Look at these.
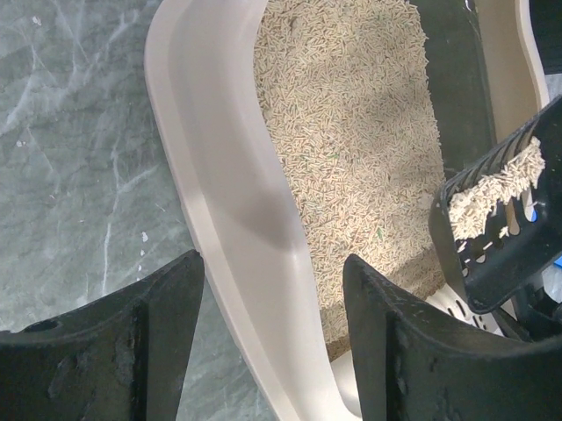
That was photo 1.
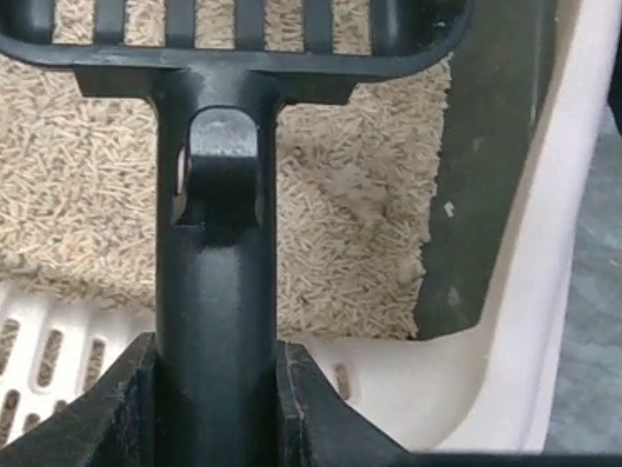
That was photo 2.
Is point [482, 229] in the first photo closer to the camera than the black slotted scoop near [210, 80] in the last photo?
No
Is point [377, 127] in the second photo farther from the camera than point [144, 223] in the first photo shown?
Yes
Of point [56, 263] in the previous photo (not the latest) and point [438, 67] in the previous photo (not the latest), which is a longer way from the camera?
Point [438, 67] in the previous photo (not the latest)
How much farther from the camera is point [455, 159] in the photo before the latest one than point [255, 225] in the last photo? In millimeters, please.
236 mm
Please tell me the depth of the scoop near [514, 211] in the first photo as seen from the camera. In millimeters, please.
~241 mm
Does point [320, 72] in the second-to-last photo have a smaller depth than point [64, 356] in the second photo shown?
No
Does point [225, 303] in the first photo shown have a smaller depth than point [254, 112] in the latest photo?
No
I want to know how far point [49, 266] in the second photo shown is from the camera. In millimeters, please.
~246 mm
